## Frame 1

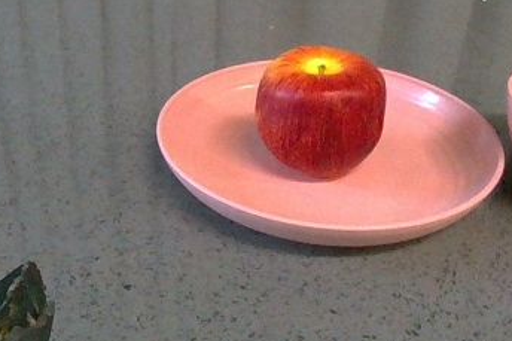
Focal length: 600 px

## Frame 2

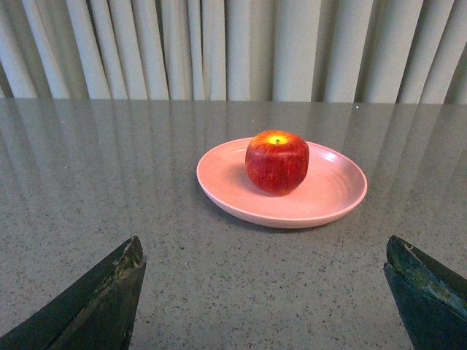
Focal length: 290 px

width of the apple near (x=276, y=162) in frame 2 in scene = 6.7 centimetres
